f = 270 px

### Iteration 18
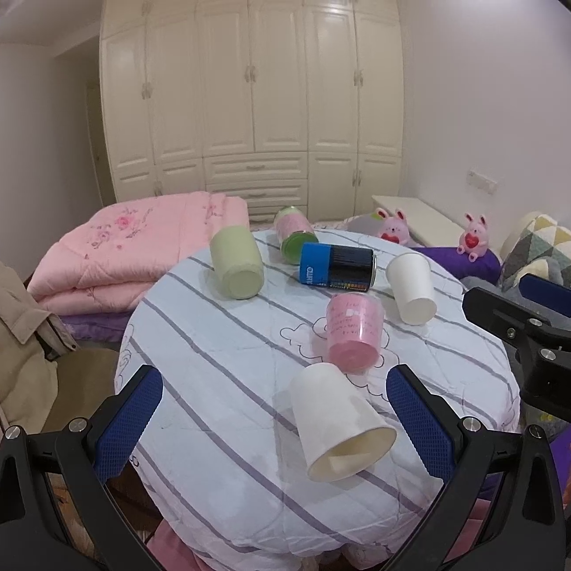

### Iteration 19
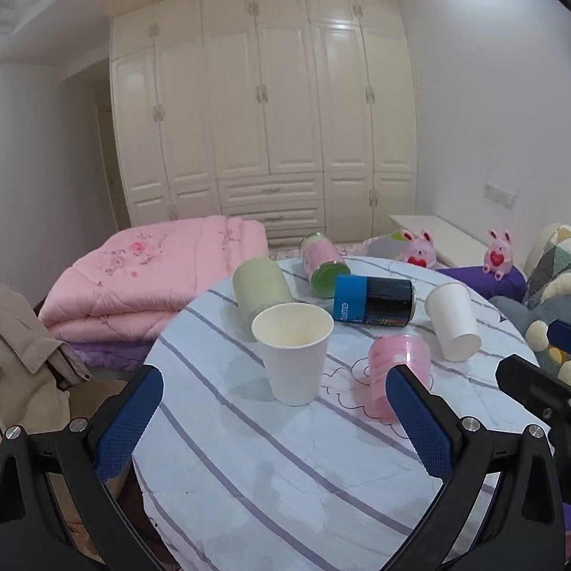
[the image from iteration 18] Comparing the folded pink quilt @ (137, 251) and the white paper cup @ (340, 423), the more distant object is the folded pink quilt.
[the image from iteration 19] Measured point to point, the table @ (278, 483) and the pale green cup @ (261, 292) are 226 millimetres apart.
